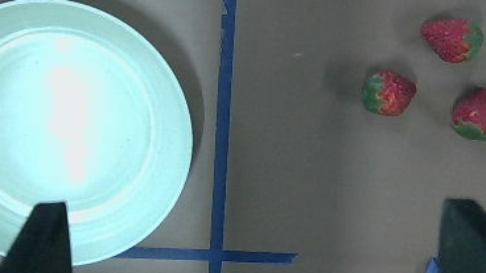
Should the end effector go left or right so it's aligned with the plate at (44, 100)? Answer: Left.
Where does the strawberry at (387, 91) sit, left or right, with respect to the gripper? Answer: Right.
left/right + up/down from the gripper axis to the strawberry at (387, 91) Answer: 104 mm right and 31 mm down.
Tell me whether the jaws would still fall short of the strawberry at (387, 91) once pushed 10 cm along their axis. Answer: Yes.
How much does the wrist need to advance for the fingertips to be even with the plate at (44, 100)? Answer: About 278 mm.
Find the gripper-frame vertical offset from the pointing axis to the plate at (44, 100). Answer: 43 mm down.
